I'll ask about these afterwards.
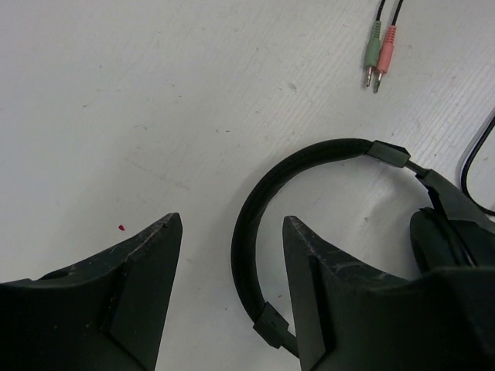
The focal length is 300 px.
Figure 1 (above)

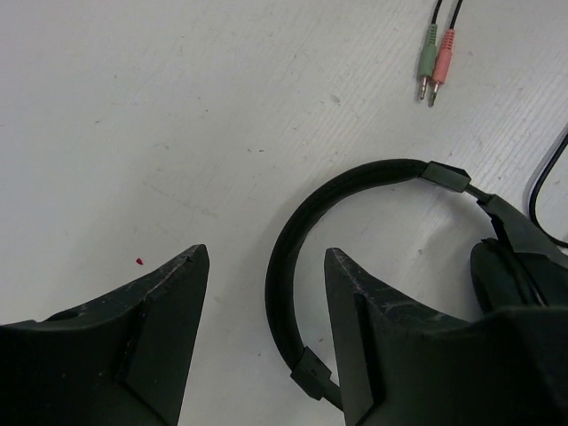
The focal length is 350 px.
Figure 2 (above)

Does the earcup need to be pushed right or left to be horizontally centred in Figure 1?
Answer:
left
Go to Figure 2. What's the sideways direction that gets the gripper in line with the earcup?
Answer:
right
